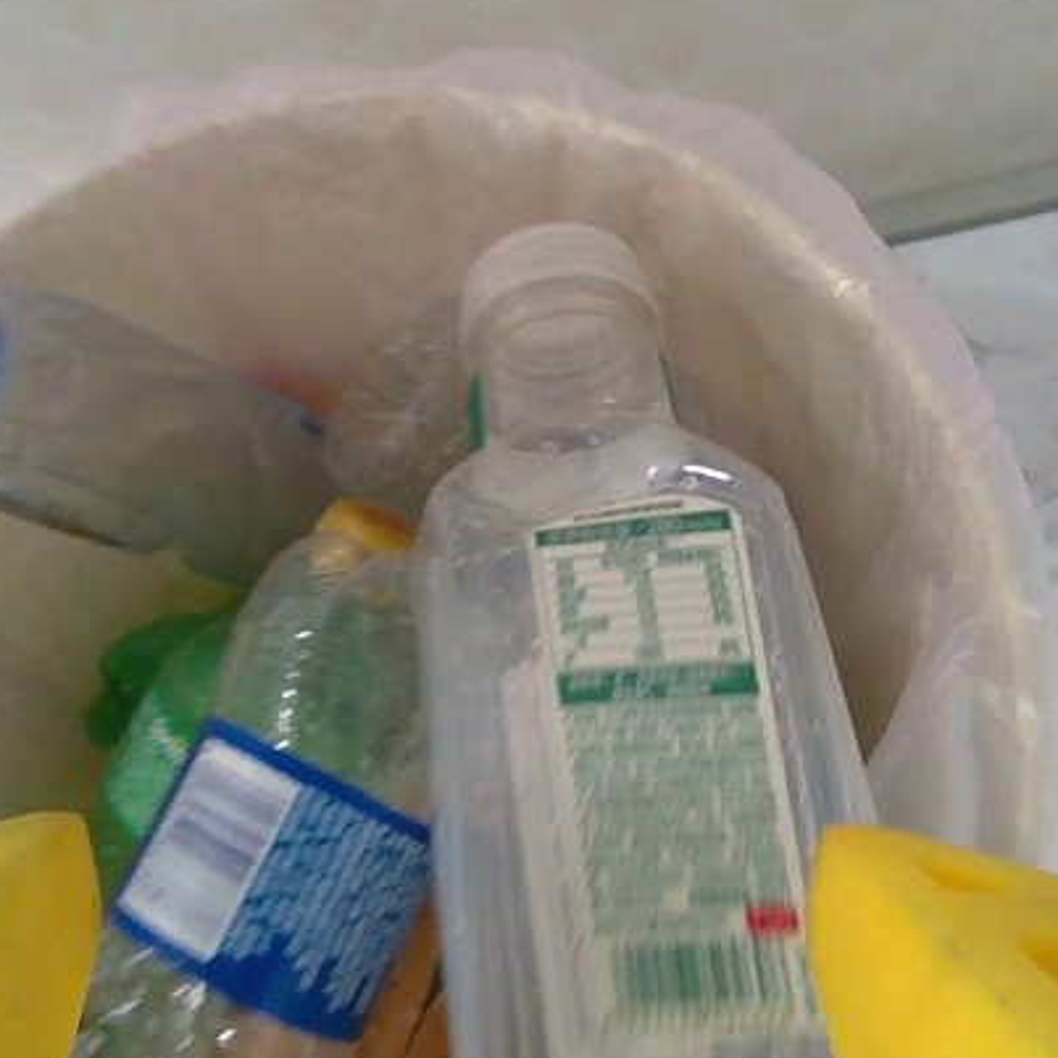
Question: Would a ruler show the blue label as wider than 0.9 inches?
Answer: yes

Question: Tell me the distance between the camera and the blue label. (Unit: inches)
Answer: ~7.4 inches

